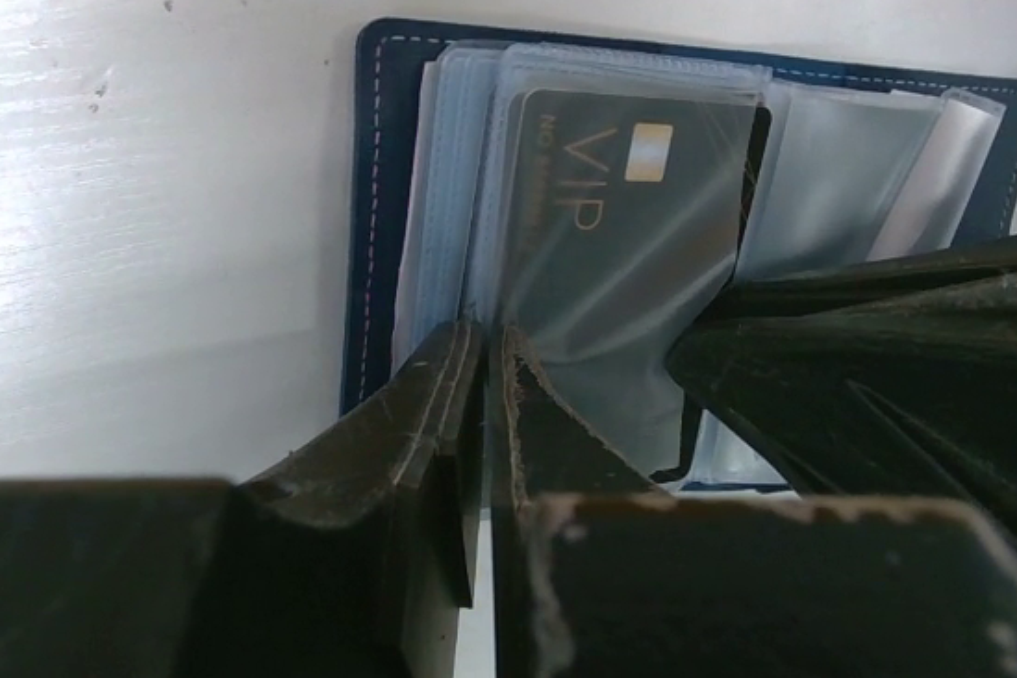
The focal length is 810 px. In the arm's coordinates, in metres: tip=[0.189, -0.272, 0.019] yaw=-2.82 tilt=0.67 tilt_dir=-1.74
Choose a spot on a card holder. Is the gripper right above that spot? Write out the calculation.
Card holder: at (399, 45)
Spot straight below the gripper: (467, 317)
Error right in the image ≈ -0.012 m
Error up in the image ≈ 0.052 m
Image right, in the arm's axes = (cos(yaw), sin(yaw)) = (cos(-2.82), sin(-2.82)) = (-0.949, -0.316)
Image up, in the arm's axes = (-sin(yaw), cos(yaw)) = (0.316, -0.949)
Move = error right × image right + error up × image up = -0.012 × (-0.949, -0.316) + 0.052 × (0.316, -0.949) = (0.028, -0.046) m
Target = tip + move = (0.189, -0.272) + (0.028, -0.046) = (0.217, -0.318) m
Distance to move = √(0.028² + (-0.046)²) = 0.054 m
Lined up (within 0.02 m)? 0.054 ≥ 0.02, so no
